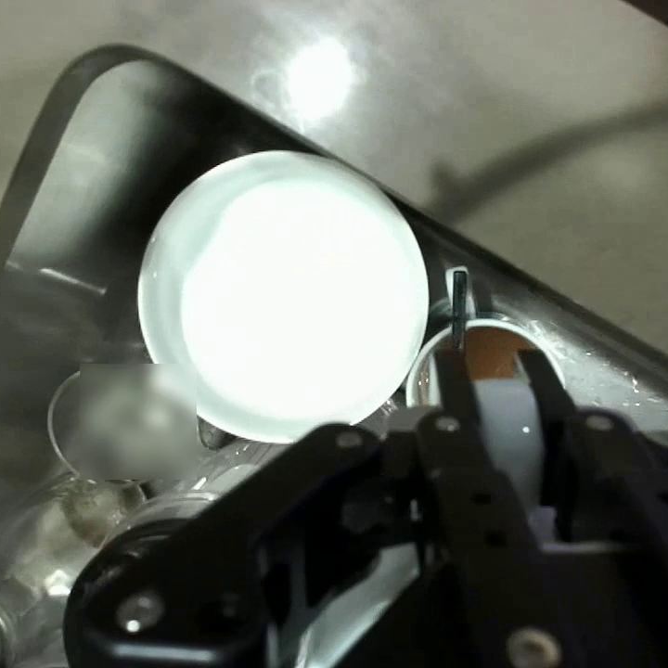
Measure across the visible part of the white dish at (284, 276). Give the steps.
True size ~ 15.9 cm
Edges: (191, 185), (377, 406)
Apparent size = sqrt((377 - 191)**2 + (406 - 185)**2) = 289 px
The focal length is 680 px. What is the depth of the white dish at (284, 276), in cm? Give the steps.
Distance from the camera = focal length * true size / apparent size = 680 * 15.9 / 289 = 37.4 cm
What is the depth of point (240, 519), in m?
0.101
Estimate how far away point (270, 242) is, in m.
0.380
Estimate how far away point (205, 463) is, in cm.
40.6
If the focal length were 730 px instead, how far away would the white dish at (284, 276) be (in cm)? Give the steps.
Distance from the camera = focal length * true size / apparent size = 730 * 15.9 / 289 = 40.2 cm
